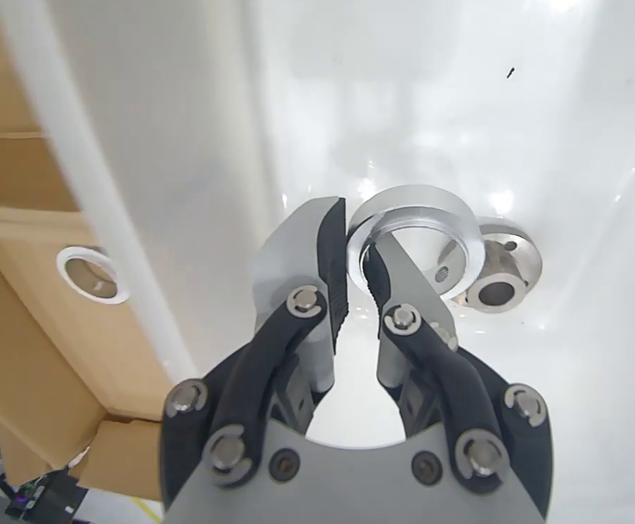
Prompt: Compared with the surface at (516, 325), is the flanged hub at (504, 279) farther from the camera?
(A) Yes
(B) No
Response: (B)

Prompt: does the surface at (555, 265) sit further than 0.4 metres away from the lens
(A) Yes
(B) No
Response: (B)

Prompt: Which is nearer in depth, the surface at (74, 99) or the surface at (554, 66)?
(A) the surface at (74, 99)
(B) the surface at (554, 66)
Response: (A)

